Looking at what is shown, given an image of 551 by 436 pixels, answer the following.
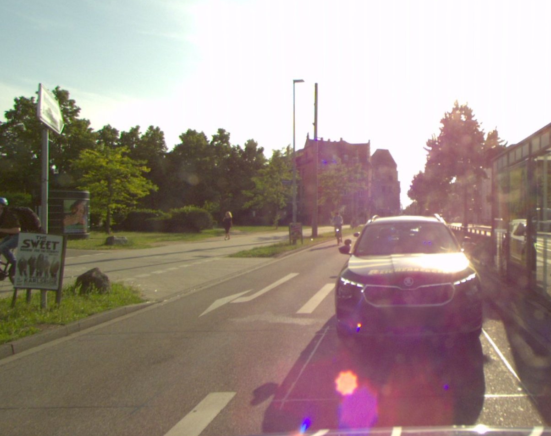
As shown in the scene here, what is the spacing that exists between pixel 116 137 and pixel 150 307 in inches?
1719

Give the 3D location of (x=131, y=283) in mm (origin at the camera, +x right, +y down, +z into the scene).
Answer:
(-3207, 1580, 11556)

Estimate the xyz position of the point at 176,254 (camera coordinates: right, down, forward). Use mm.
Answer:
(-3563, 1438, 18595)

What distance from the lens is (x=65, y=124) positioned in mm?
48704

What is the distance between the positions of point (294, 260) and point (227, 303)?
788cm

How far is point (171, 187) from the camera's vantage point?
174 feet

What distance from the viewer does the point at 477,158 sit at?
15.0 meters

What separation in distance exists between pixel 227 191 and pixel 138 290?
51853 mm

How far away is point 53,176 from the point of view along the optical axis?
1807 inches

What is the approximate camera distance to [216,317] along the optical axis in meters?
7.77

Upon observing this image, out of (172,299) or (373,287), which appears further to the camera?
(172,299)

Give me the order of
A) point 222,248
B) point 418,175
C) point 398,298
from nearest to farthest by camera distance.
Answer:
point 398,298, point 222,248, point 418,175

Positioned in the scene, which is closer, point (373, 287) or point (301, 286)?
point (373, 287)

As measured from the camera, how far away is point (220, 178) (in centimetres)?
6093

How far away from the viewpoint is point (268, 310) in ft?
26.6

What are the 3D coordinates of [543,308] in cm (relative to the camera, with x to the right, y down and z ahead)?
(407, 140, 554)

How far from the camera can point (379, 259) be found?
654 cm

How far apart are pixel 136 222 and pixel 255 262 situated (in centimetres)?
2790

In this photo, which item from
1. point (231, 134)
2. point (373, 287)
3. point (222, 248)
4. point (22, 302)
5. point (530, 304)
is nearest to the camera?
point (373, 287)

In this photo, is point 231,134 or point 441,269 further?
point 231,134

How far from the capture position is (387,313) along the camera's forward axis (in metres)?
4.17

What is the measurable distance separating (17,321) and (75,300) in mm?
850

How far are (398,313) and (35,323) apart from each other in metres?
5.77
